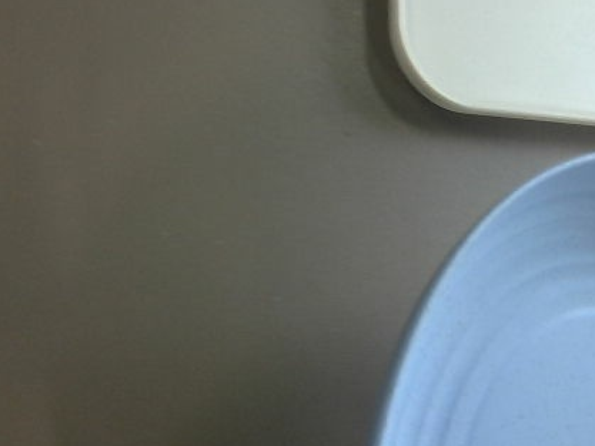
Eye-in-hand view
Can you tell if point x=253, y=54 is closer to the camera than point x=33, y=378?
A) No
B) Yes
A)
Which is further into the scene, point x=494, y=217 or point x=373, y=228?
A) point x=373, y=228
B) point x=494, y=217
A)
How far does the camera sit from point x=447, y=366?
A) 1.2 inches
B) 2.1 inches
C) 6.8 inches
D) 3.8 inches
C)
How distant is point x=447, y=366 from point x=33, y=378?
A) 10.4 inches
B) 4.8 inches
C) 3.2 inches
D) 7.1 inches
B)
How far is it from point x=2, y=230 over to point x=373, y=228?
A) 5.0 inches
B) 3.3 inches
A)
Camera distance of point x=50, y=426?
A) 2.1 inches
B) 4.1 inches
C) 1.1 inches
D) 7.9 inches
D)
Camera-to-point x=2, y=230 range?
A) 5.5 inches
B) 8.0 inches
B)
